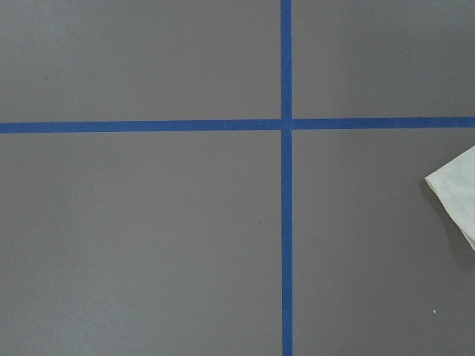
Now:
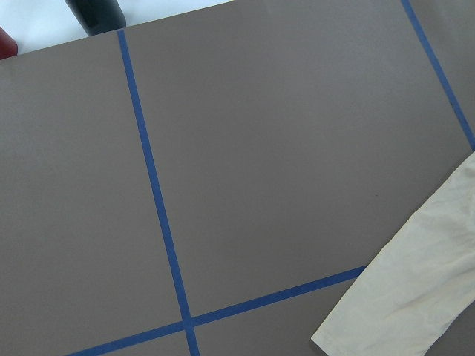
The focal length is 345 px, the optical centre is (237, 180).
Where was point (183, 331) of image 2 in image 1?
[279, 131]
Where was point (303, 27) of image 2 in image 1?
out of view
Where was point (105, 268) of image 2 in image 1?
[201, 32]
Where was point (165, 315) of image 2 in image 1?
[263, 107]
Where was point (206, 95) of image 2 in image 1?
out of view
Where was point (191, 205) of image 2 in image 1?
out of view
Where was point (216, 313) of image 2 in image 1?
[323, 121]
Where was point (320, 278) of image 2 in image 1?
[459, 115]
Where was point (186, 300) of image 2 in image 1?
[291, 97]
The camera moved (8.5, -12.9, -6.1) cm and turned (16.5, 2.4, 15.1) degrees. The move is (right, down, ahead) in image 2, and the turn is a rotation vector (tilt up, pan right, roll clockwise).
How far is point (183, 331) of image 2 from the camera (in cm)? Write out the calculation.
Match in image 1: (279, 131)
Lens distortion: small
Corrected for the turn = (279, 131) rotated by (-16.5, -2.4, -15.1) degrees = (263, 223)
Disparity in y = 223 - 331 = -108 px
Pixels from centre = 223 - 180 = 43 px
Depth = (focal length * move down - pixels from centre * move ahead) / disparity = (345 * (-12.9) - 43 * (-6.1)) / (-108) = (-4450.5 - (-262.3)) / (-108) = -4188.2 / (-108) = 38.8 cm
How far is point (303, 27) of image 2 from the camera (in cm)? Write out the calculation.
Match in image 1: out of view, so can't triangulate
Estimated depth ≈ 47.9 cm
